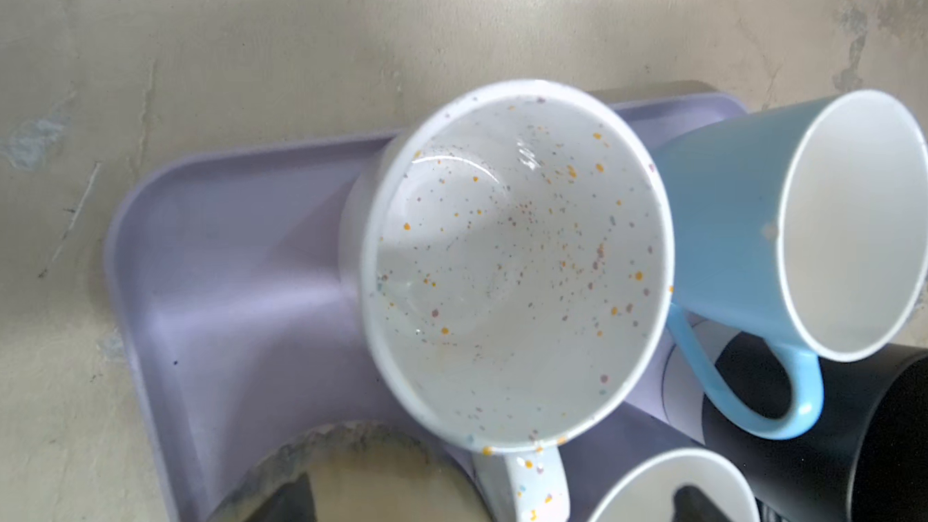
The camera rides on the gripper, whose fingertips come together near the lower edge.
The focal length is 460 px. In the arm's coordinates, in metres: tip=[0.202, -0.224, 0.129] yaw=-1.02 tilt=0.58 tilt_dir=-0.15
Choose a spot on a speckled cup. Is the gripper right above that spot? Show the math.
Speckled cup: at (509, 221)
Spot straight below the gripper: (380, 365)
Error right in the image ≈ 0.056 m
Error up in the image ≈ 0.058 m
Image right, in the arm's axes = (cos(yaw), sin(yaw)) = (cos(-1.02), sin(-1.02)) = (0.523, -0.852)
Image up, in the arm's axes = (-sin(yaw), cos(yaw)) = (0.852, 0.523)
Move = error right × image right + error up × image up = 0.056 × (0.523, -0.852) + 0.058 × (0.852, 0.523) = (0.079, -0.017) m
New position = tip + move = (0.202, -0.224) + (0.079, -0.017) = (0.281, -0.241) m
Length of the move = √(0.079² + (-0.017)²) = 0.081 m
Lined up (within 0.02 m)? 0.081 ≥ 0.02, so no
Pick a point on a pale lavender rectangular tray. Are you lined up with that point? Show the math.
Pale lavender rectangular tray: at (250, 364)
Spot straight below the gripper: (380, 365)
Error right in the image ≈ -0.050 m
Error up in the image ≈ 0.006 m
Image right, in the arm's axes = (cos(yaw), sin(yaw)) = (cos(-1.02), sin(-1.02)) = (0.523, -0.852)
Image up, in the arm's axes = (-sin(yaw), cos(yaw)) = (0.852, 0.523)
Move = error right × image right + error up × image up = -0.050 × (0.523, -0.852) + 0.006 × (0.852, 0.523) = (-0.021, 0.046) m
New position = tip + move = (0.202, -0.224) + (-0.021, 0.046) = (0.181, -0.178) m
Length of the move = √((-0.021)² + 0.046²) = 0.051 m
Lined up (within 0.02 m)? 0.051 ≥ 0.02, so no
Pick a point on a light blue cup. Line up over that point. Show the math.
Light blue cup: at (813, 247)
Spot straight below the gripper: (380, 365)
Error right in the image ≈ 0.168 m
Error up in the image ≈ 0.047 m
Image right, in the arm's axes = (cos(yaw), sin(yaw)) = (cos(-1.02), sin(-1.02)) = (0.523, -0.852)
Image up, in the arm's axes = (-sin(yaw), cos(yaw)) = (0.852, 0.523)
Move = error right × image right + error up × image up = 0.168 × (0.523, -0.852) + 0.047 × (0.852, 0.523) = (0.128, -0.119) m
New position = tip + move = (0.202, -0.224) + (0.128, -0.119) = (0.330, -0.343) m
Length of the move = √(0.128² + (-0.119)²) = 0.175 m
Lined up already (within 0.02 m)? 0.175 ≥ 0.02, so no
